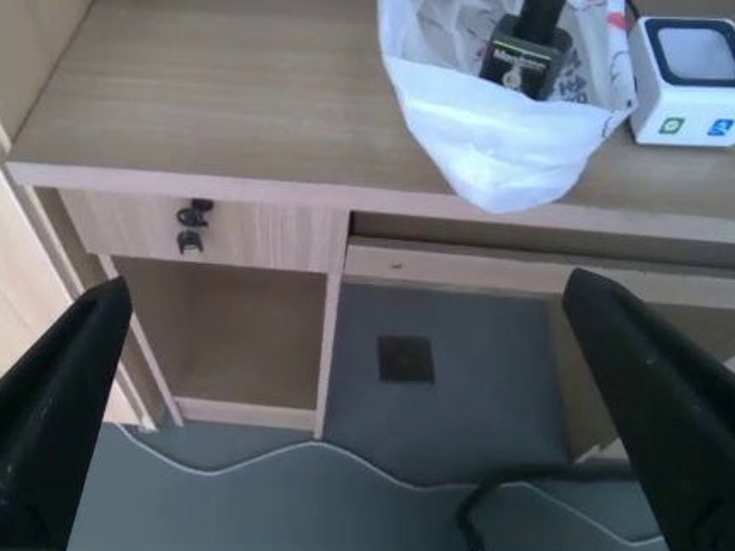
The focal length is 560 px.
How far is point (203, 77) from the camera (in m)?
0.584
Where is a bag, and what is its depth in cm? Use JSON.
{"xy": [509, 145], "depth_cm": 44.6}
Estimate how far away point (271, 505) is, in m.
1.055
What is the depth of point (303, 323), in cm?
111.9
